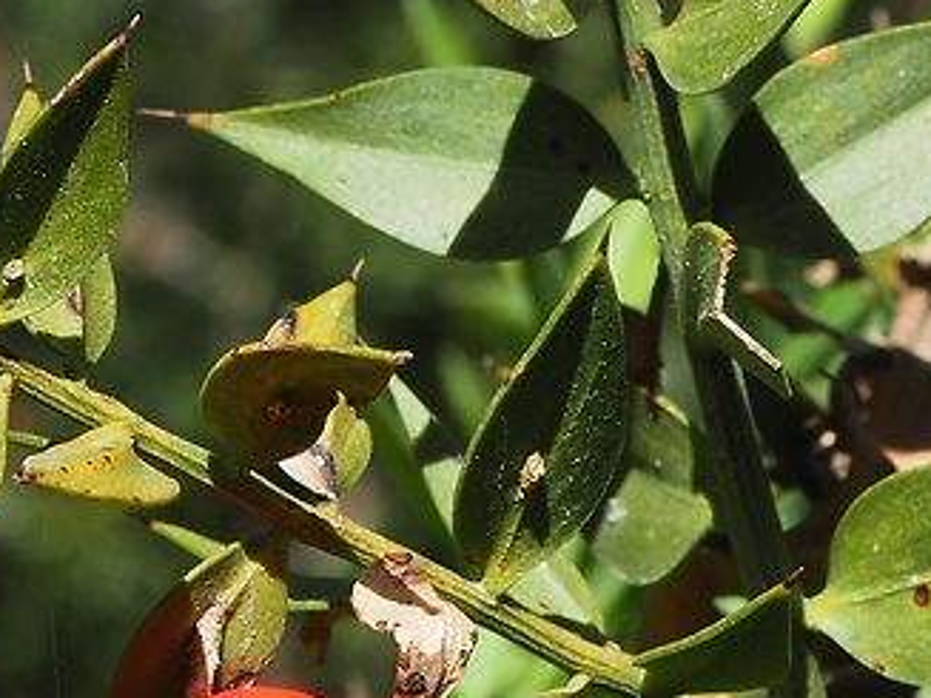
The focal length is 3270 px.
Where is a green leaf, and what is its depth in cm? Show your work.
Position in the image: (445, 158)
Endpoints: (183, 118), (633, 186)
Size in the image = √((633 − 183)² + (186 − 118)²) = 455 px
Actual size ≈ 2.1 cm
Depth = focal length × actual size / size in the image = 3270 × 2.1 / 455 = 15.1 cm
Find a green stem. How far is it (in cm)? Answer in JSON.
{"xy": [337, 528], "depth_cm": 13.7}
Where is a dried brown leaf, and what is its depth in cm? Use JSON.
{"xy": [414, 636], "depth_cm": 13.5}
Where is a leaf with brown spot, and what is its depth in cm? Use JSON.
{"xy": [180, 673], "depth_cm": 13.9}
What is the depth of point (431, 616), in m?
0.135
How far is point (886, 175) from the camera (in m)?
0.148
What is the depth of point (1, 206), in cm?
13.6
